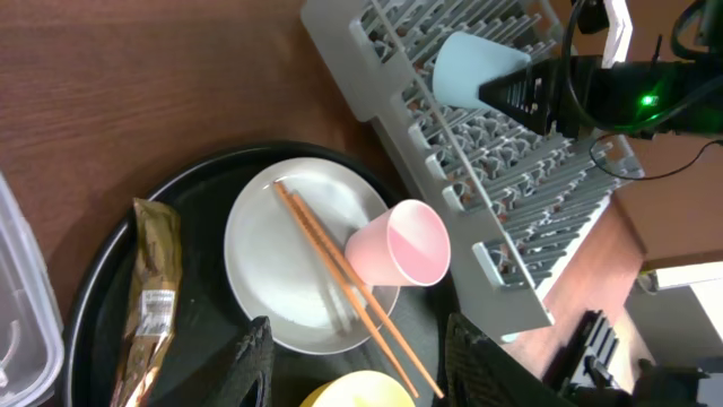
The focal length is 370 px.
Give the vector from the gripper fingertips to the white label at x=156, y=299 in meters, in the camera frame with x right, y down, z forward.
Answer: (-0.141, 0.032, 0.156)
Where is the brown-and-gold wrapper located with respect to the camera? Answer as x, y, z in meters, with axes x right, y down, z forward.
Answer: (-0.146, 0.046, 0.258)
